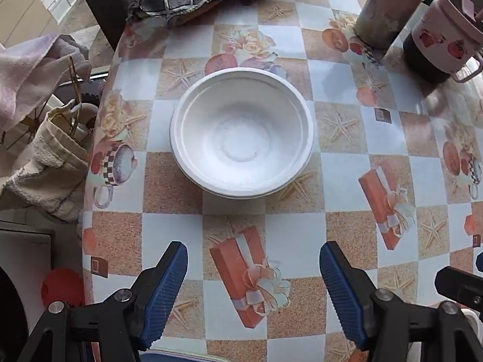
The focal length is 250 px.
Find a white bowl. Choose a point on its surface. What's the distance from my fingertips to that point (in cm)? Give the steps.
Where the fingertips would meet: pixel (253, 247), depth ≈ 13.1 cm
White bowl: pixel (242, 129), depth ≈ 25.4 cm
Ahead = object depth − fingertip depth = 25.4 − 13.1 = 12.3 cm
Right of the fingertips ≈ -1.1 cm
Down from the fingertips ≈ -9.1 cm
Distance = √(ahead² + right² + down²) = √(12.3² + (-1.1)² + (-9.1)²) = 15.3 cm
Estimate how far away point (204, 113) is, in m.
0.238
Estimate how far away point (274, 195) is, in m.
0.242
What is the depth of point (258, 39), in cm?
28.6
